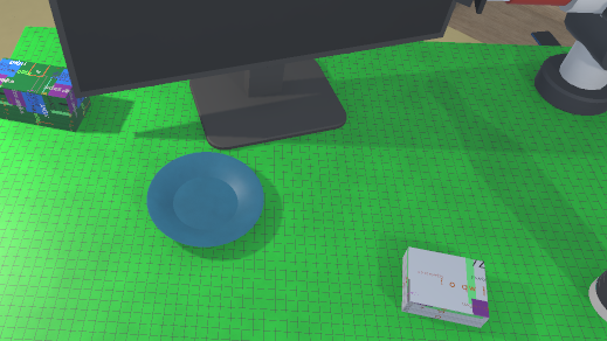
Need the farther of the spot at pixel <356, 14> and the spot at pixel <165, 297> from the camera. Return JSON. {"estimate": "spot at pixel <356, 14>"}
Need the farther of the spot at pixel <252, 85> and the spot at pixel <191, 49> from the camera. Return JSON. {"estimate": "spot at pixel <252, 85>"}
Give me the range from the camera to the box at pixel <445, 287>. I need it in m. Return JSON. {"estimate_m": 0.656}
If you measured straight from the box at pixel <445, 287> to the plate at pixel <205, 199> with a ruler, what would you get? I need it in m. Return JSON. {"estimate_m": 0.313}
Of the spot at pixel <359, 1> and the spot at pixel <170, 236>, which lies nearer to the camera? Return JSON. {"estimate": "spot at pixel <170, 236>"}
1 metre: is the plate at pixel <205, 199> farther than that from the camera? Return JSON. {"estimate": false}
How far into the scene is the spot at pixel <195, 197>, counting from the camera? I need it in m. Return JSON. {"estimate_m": 0.719}
